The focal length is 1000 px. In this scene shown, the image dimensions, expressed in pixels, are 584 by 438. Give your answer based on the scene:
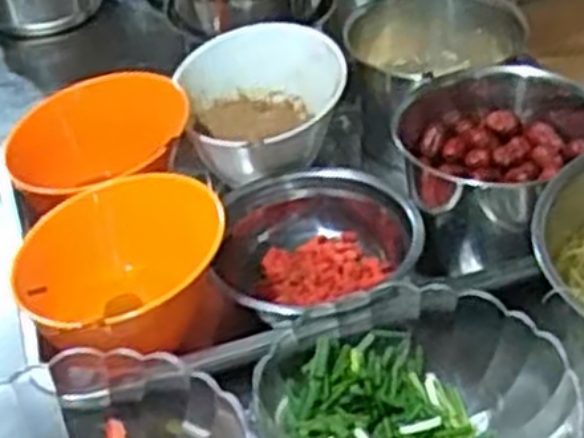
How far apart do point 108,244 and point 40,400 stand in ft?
0.439

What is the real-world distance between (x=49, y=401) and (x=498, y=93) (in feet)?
1.410

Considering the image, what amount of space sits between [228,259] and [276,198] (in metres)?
0.063

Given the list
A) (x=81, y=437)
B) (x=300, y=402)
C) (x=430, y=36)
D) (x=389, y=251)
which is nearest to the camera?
(x=300, y=402)

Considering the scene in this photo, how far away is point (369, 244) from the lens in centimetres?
80.5

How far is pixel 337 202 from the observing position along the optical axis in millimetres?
814

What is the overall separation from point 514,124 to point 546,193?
0.425 feet

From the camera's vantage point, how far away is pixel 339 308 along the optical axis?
0.688m

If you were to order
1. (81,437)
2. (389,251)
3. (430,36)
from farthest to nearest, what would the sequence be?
(430,36) > (389,251) > (81,437)

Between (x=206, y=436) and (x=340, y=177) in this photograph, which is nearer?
(x=206, y=436)

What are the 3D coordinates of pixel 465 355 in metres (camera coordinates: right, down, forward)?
(0.119, 0.094, 0.682)

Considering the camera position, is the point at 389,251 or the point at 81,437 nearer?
the point at 81,437

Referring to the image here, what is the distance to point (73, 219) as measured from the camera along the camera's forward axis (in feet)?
2.358

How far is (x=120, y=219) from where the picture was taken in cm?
72.4

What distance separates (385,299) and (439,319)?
0.040 metres

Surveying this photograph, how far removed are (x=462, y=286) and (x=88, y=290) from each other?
0.898 ft

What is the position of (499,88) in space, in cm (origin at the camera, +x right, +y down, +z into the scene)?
(17.1, -10.7, 82.0)

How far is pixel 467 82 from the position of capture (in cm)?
83.0

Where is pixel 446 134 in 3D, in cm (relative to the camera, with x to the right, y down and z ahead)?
(12.9, -7.0, 83.5)

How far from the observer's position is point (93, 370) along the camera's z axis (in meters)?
0.661

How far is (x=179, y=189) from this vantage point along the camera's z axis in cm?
72.5

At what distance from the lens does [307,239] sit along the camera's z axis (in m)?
0.810

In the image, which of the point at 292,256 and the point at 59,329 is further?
the point at 292,256
